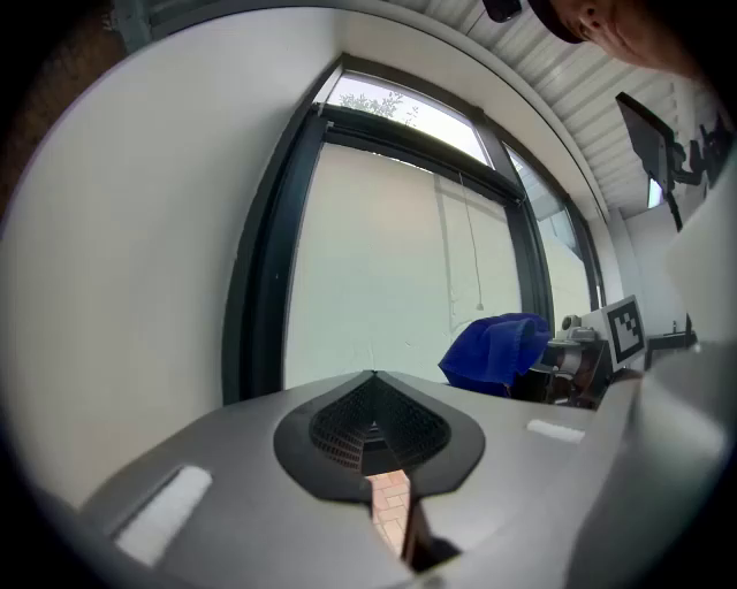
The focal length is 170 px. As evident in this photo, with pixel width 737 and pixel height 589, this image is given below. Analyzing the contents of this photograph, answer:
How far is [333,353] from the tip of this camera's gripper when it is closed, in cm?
25.4

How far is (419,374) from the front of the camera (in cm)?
38.3

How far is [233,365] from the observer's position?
200 mm

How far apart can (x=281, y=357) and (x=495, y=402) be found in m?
0.261

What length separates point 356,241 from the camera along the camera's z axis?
0.397 metres

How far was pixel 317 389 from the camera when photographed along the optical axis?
0.082 m

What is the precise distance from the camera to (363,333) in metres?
0.363

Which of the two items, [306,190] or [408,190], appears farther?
[408,190]

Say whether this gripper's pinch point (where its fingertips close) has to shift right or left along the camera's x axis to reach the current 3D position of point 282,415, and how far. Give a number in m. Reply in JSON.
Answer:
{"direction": "left", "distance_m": 0.044}

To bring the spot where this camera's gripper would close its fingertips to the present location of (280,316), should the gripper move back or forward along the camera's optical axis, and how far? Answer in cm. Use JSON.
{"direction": "forward", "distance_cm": 13.3}

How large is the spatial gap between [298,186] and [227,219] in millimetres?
149

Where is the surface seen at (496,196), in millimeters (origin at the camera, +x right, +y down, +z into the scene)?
(513, -391, 572)

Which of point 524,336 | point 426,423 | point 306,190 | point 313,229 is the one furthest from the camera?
point 313,229

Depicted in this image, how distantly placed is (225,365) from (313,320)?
17.8 centimetres

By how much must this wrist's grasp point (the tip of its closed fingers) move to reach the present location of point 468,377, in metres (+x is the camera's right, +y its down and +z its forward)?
(0.087, 0.033, 0.038)

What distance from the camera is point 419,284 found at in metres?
0.426

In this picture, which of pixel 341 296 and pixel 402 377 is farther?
pixel 341 296

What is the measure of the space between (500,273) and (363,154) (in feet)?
2.008

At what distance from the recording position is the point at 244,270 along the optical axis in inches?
8.98

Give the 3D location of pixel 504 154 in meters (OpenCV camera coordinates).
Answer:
(0.709, -0.728, 0.645)

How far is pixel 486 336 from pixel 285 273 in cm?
28.1

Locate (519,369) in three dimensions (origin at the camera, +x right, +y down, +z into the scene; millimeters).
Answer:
(128, 69, 116)

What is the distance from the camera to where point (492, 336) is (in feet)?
0.477

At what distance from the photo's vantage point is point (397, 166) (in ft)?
1.599

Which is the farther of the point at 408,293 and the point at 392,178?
the point at 392,178

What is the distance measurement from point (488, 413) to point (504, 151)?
1222 millimetres

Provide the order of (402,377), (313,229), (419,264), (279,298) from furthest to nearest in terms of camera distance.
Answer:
1. (419,264)
2. (313,229)
3. (279,298)
4. (402,377)
